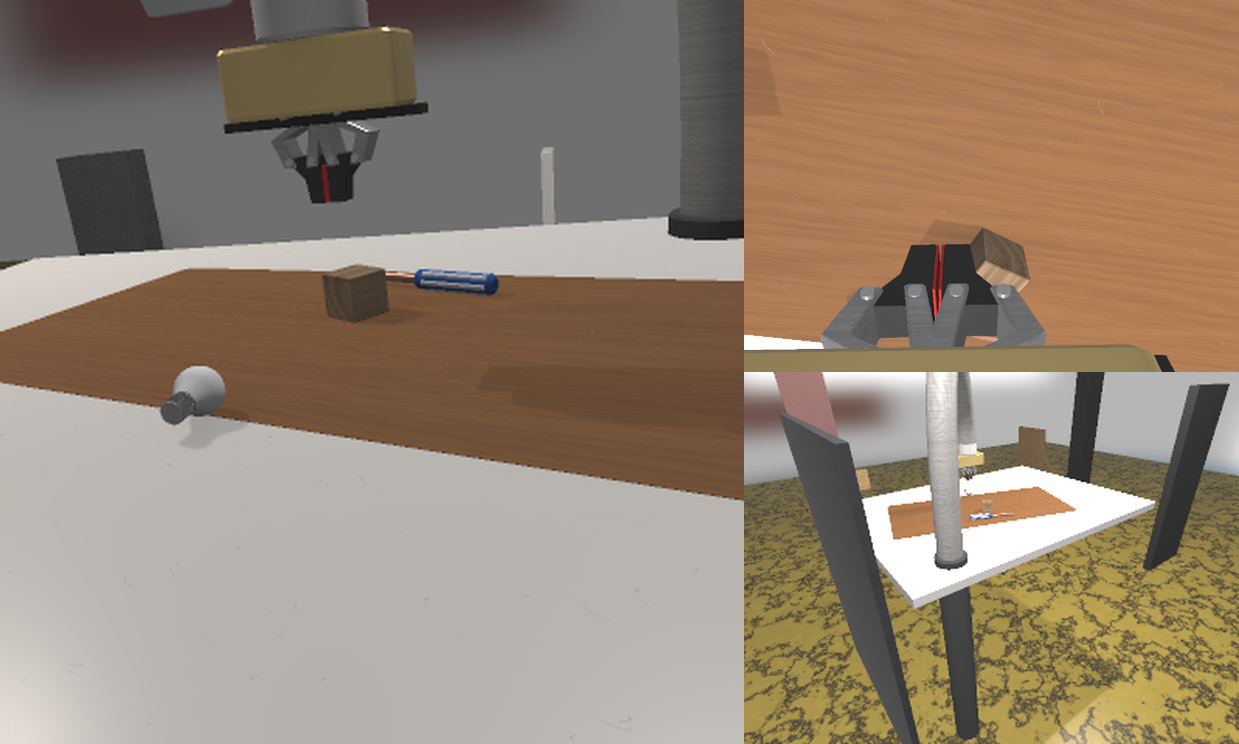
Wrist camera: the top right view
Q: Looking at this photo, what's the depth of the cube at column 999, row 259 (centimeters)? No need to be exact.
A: 24
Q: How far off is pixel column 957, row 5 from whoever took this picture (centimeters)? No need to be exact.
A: 19
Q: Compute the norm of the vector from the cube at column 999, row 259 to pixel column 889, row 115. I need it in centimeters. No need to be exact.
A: 12
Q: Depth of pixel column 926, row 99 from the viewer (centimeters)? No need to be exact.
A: 21
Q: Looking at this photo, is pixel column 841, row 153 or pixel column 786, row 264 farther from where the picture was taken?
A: pixel column 786, row 264
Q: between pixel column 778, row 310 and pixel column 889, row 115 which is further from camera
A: pixel column 778, row 310
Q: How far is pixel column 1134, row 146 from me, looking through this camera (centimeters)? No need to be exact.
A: 24
